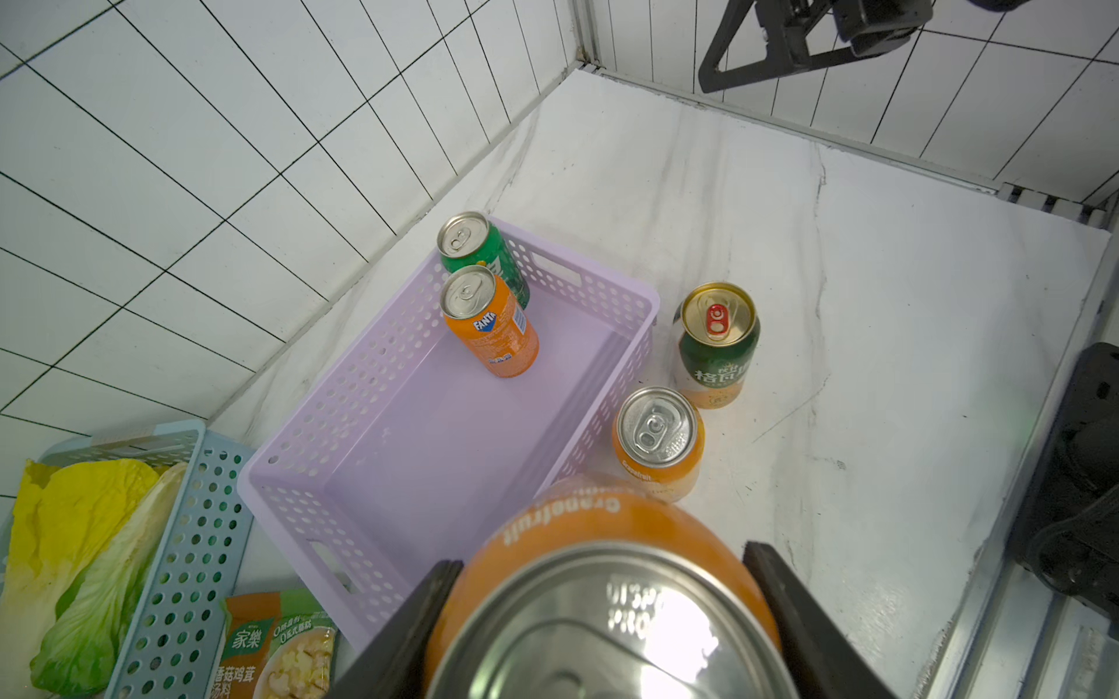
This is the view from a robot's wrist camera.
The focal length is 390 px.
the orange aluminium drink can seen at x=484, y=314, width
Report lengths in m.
0.059 m.
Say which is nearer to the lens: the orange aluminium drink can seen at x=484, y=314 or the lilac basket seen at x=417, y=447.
The orange aluminium drink can.
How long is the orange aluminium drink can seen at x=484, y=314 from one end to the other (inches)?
4.6 in.
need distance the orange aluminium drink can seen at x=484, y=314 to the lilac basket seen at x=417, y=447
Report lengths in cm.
16.9 cm.
